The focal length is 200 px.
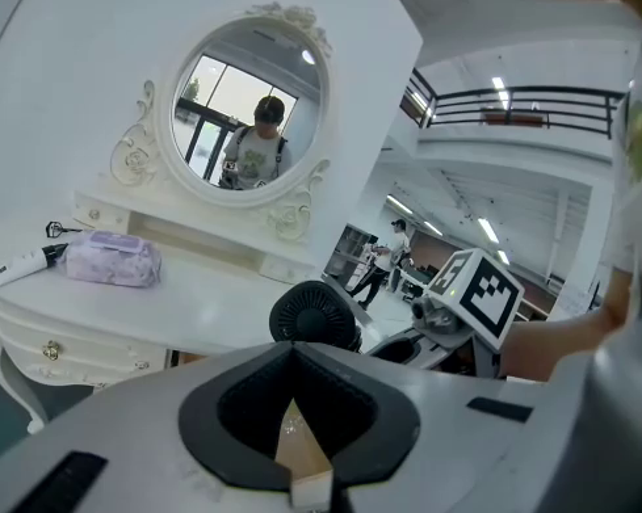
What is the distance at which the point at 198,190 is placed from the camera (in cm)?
48.7

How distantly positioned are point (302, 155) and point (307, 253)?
33.8cm

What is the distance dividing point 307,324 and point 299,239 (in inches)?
22.14

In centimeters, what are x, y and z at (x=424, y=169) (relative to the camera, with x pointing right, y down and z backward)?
(182.0, -145.5, -314.5)

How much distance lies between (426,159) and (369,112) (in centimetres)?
258.5

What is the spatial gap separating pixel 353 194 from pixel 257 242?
0.439 metres

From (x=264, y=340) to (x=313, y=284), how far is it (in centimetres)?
23.0

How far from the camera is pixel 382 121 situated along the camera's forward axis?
0.715 metres

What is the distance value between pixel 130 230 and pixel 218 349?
0.412m

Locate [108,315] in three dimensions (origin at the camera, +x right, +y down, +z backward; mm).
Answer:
(-300, 92, -183)

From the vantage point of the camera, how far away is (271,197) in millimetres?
594

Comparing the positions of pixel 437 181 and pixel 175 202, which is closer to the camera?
pixel 175 202

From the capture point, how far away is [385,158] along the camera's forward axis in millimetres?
3284

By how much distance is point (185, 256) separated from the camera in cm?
44.2

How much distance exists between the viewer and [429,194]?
13.590ft

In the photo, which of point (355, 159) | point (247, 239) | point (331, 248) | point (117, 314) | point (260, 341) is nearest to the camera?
point (117, 314)

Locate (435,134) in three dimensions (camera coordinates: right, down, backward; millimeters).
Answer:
(1729, -1740, -2496)

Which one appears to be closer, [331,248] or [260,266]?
[260,266]

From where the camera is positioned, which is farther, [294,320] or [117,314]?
[117,314]

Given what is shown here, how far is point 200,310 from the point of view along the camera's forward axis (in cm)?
31.1

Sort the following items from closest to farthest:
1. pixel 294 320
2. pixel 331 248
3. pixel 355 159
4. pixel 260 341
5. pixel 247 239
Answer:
pixel 294 320 → pixel 260 341 → pixel 247 239 → pixel 355 159 → pixel 331 248

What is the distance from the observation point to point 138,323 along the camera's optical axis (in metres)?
0.209

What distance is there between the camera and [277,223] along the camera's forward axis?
641 mm
